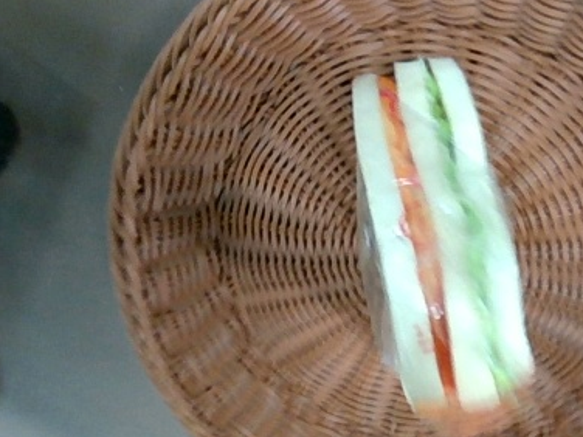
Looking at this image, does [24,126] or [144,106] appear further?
[24,126]

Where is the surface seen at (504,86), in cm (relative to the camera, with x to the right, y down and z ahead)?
(9.7, -6.1, 26.9)

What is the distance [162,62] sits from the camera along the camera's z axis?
0.272 meters

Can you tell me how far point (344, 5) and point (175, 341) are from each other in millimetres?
183

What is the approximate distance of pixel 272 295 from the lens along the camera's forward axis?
1.079 ft

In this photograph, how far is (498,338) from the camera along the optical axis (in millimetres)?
193

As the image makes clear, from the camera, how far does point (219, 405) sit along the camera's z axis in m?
0.320

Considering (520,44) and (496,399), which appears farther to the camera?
(520,44)

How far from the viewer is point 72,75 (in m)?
0.352

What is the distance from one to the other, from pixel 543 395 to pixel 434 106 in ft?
0.545

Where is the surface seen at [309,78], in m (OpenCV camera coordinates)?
(0.009, -0.067, 0.297)

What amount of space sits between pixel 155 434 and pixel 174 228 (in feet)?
0.519

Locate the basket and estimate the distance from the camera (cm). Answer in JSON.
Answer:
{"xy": [216, 123], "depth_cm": 30.4}

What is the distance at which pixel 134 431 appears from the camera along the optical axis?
1.299 ft

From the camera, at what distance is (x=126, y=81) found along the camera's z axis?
1.126ft

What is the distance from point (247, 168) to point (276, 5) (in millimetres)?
86

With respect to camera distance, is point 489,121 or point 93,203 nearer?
point 489,121

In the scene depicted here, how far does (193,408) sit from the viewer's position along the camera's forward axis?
0.313 m
